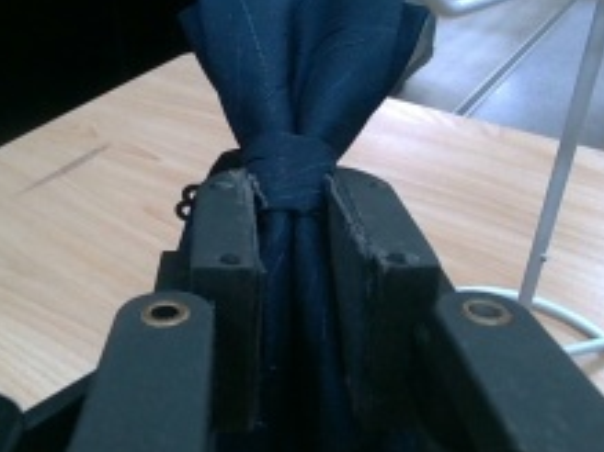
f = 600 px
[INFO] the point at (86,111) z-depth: 20 inches
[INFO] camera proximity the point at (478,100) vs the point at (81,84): the point at (81,84)
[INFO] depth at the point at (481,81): 82 inches
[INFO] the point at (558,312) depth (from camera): 13 inches
